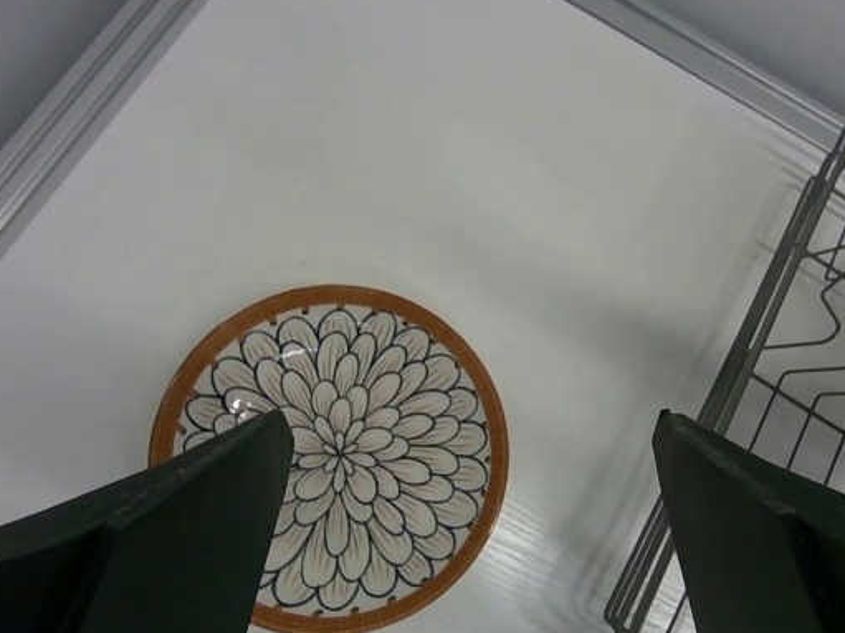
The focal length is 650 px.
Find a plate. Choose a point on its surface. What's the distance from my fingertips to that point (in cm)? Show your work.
Where the fingertips would meet: pixel (468, 430), depth ≈ 14.9 cm
Plate: pixel (389, 405), depth ≈ 41.7 cm
Ahead = object depth - fingertip depth = 41.7 - 14.9 = 26.8 cm
Right of the fingertips ≈ -6.3 cm
Down from the fingertips ≈ 1.8 cm
Straight-line distance = √(ahead² + right² + down²) = √(26.8² + (-6.3)² + 1.8²) = 27.6 cm
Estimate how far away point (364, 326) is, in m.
0.413
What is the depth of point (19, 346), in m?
0.389
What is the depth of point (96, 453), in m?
0.385
